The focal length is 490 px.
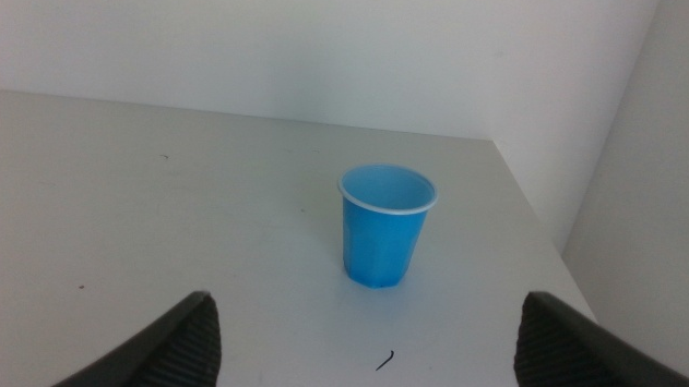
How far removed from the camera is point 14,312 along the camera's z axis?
31.7 cm

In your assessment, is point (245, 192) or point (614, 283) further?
point (614, 283)

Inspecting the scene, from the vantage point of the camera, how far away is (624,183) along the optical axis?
1.989 feet

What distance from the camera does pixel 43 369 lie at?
28.2 centimetres

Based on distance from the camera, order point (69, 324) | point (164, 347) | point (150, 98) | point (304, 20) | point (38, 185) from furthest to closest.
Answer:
1. point (150, 98)
2. point (304, 20)
3. point (38, 185)
4. point (69, 324)
5. point (164, 347)

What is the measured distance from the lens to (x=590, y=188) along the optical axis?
26.90 inches

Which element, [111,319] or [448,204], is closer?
[111,319]

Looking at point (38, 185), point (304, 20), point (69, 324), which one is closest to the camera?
point (69, 324)

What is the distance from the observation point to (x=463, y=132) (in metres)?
0.654

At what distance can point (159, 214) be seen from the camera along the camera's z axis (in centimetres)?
43.1

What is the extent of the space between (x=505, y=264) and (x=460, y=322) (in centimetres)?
9.3

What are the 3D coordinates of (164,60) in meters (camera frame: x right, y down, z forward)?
(-0.218, -0.161, 0.600)

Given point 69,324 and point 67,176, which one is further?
point 67,176

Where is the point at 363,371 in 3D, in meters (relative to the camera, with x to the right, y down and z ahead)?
(0.011, 0.110, 0.306)

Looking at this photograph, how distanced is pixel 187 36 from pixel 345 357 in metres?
0.438

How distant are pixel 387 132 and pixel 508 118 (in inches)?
6.22

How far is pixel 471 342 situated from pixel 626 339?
1.141ft

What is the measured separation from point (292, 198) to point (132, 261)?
0.157m

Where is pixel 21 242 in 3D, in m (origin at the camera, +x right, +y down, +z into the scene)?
(-0.245, 0.037, 0.378)

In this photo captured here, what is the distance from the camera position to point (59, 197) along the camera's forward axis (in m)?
0.435

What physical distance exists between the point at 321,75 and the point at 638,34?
0.379 meters

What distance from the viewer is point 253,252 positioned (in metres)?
0.399

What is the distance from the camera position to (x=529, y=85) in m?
0.619
